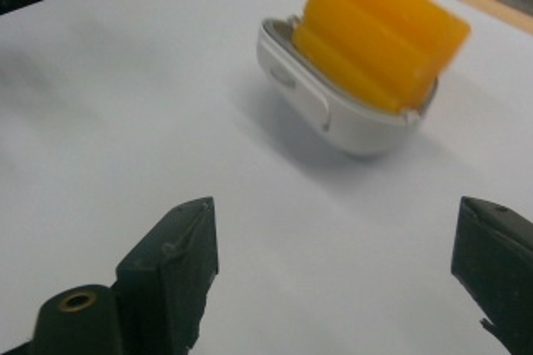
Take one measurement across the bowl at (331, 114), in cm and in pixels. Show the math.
Actual span ~ 11.2 cm
Edge pixels: (257, 54), (414, 127)
Apparent span = sqrt((414 - 257)**2 + (127 - 54)**2) = 173 px
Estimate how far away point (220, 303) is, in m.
0.21
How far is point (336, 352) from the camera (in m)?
0.19
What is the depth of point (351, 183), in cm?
24.6
